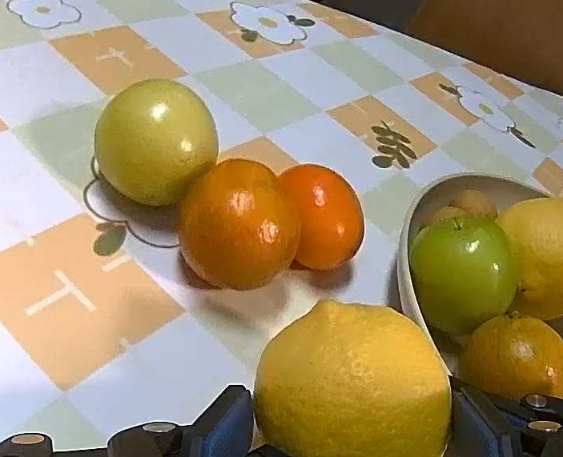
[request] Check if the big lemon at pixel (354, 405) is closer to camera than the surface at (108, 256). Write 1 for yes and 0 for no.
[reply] 1
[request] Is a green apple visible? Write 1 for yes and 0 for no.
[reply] 1
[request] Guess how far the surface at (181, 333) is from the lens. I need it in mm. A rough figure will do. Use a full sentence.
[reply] In this image, the depth of the surface at (181, 333) is roughly 203 millimetres.
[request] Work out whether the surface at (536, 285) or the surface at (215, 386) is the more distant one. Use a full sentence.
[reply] Between the surface at (536, 285) and the surface at (215, 386), the greater distance from the camera belongs to the surface at (536, 285).
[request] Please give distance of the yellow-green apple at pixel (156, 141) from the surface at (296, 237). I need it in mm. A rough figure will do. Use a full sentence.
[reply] The yellow-green apple at pixel (156, 141) and the surface at (296, 237) are 61 millimetres apart.
